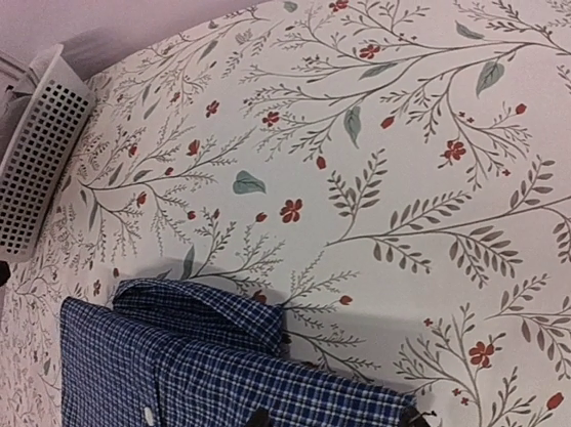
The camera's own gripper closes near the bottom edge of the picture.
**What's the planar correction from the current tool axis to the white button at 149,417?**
4.5 inches to the left, 3.5 inches down

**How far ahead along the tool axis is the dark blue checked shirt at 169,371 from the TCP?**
2.6 inches

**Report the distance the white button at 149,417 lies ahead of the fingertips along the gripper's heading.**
2.2 inches

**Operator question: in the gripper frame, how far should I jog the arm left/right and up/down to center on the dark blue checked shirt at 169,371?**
3.6 inches to the left, 2.1 inches down

